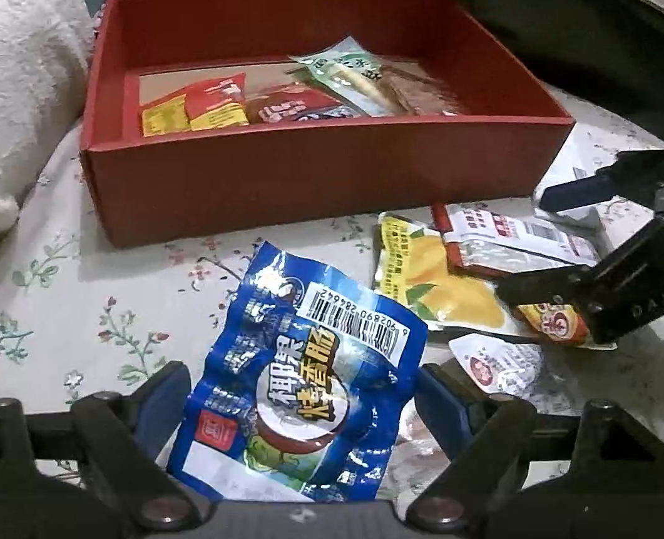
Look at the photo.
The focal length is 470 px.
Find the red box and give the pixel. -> (317, 179)
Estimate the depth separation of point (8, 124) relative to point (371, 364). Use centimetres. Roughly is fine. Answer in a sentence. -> Behind point (371, 364), at a greater camera distance, sits point (8, 124), by 4cm.
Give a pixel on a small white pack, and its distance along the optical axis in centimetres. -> (499, 364), 22cm
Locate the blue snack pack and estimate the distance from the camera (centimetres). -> (305, 379), 14cm
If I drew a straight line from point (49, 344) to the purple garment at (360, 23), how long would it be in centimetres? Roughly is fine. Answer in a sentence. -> The camera can't see the purple garment from here.
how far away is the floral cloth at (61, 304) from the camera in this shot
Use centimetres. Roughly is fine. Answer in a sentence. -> The camera sees the floral cloth at (61, 304) at a depth of 21cm.
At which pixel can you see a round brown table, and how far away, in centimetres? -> The camera can't see the round brown table from here.
